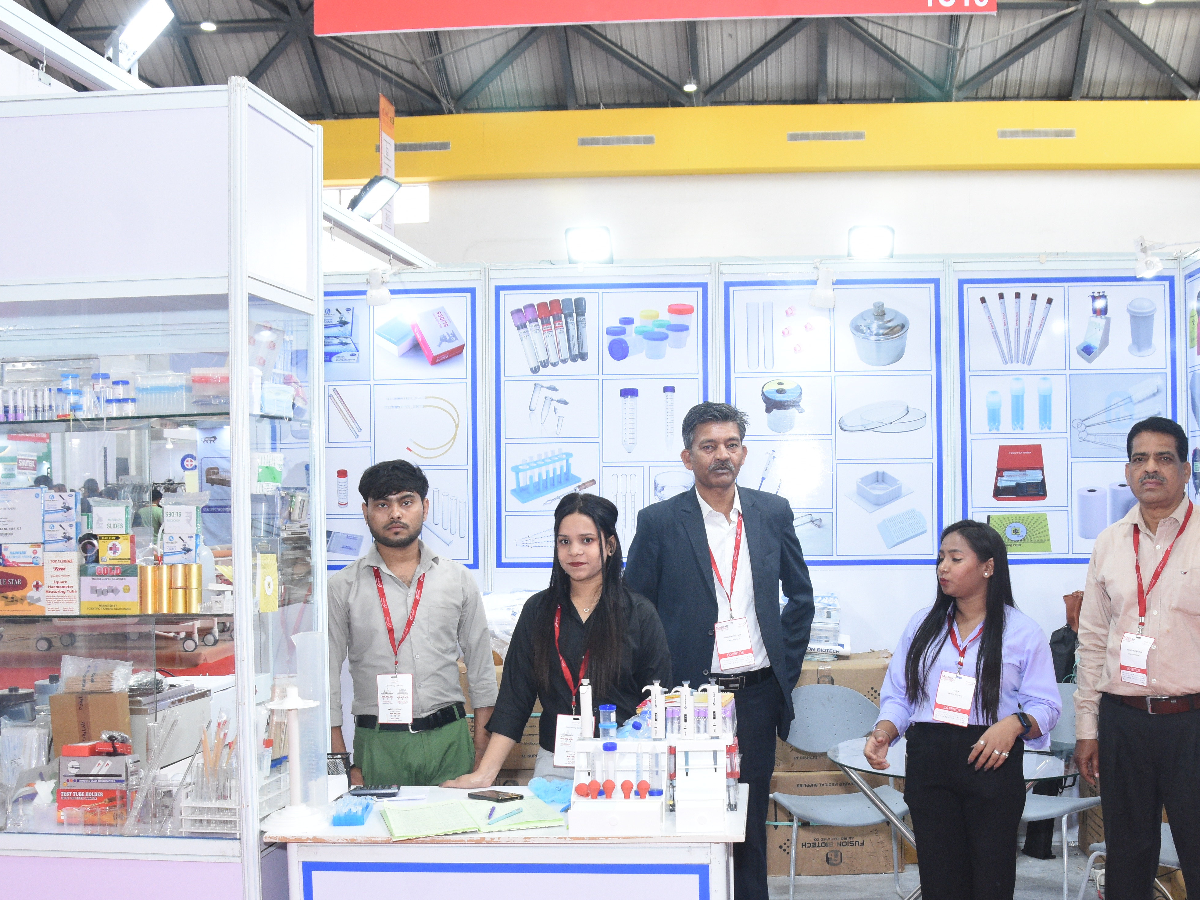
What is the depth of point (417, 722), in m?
3.820
